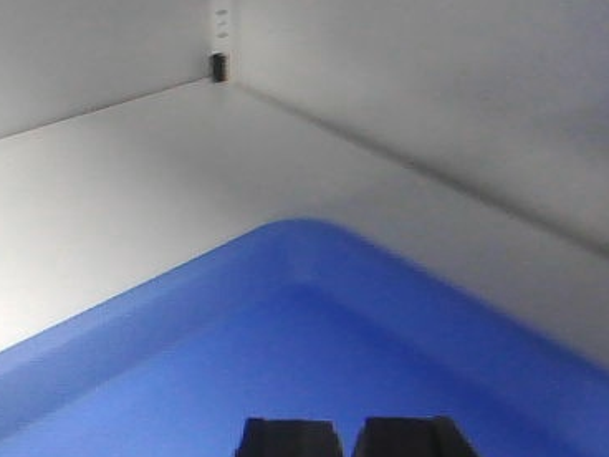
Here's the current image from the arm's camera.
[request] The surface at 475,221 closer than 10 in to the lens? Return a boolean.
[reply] False
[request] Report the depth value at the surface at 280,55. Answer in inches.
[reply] 27.2
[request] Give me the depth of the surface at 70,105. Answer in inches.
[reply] 26.5
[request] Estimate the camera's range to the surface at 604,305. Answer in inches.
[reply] 18.6
